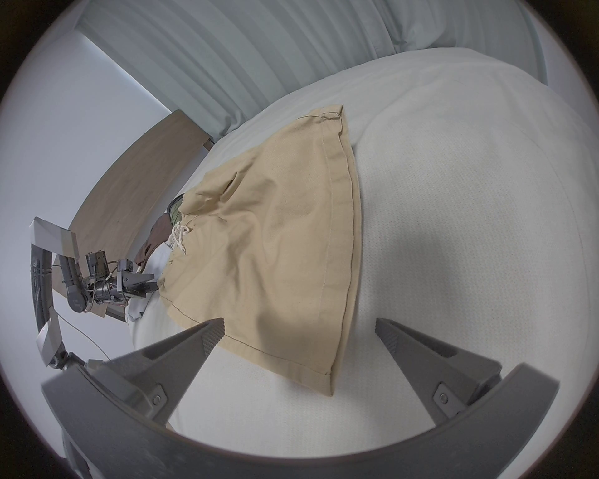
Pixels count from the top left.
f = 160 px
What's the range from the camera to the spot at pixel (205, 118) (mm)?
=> Roughly 975 mm.
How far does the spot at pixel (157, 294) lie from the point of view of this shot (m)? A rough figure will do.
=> Its depth is about 0.32 m.
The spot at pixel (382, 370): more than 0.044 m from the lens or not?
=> Yes
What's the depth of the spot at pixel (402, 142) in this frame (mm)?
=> About 139 mm.
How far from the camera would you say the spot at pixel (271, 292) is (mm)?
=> Roughly 134 mm.
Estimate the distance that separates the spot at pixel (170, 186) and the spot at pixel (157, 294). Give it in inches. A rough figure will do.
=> I'd say 36 in.
